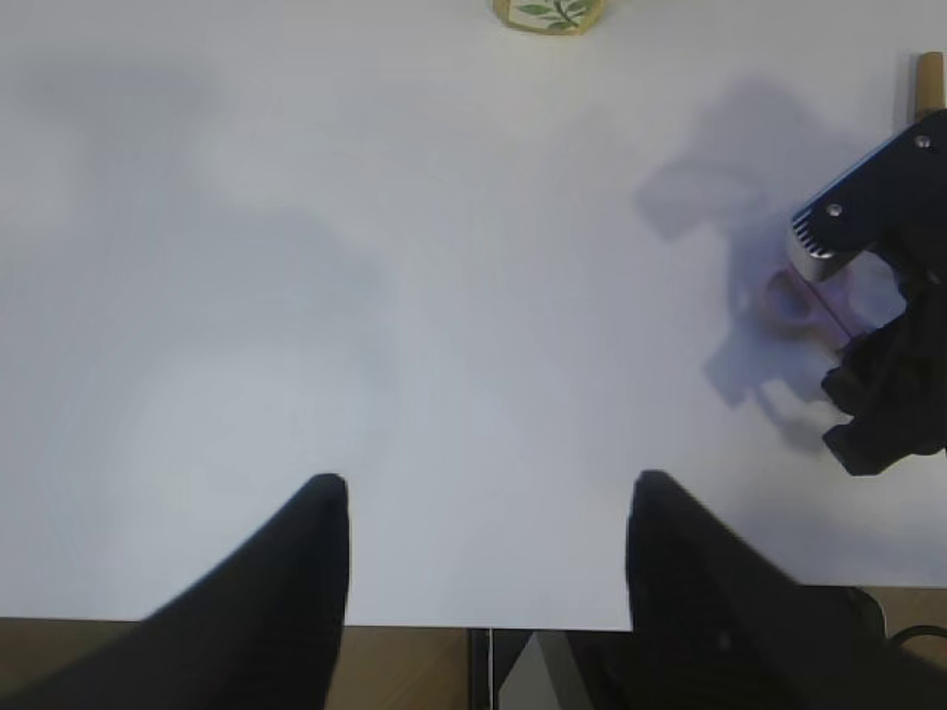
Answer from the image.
Prompt: How far is the pink scissors from the end effector fingertips? [cm] Tell me briefly.
Response: 32.2 cm, roughly.

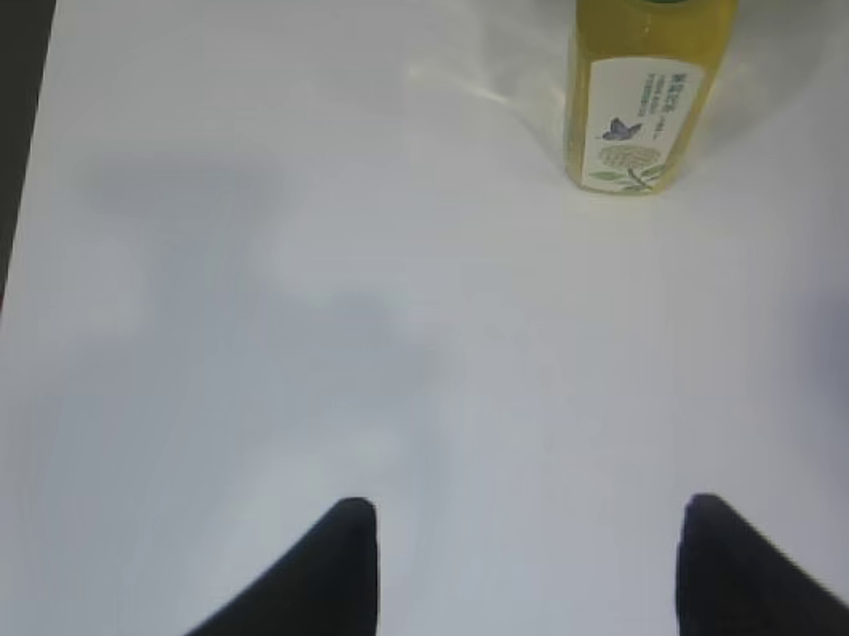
Prompt: How far is the bottle from the end effector fingertips? [cm] Tell me briefly.
Response: 22.8 cm, roughly.

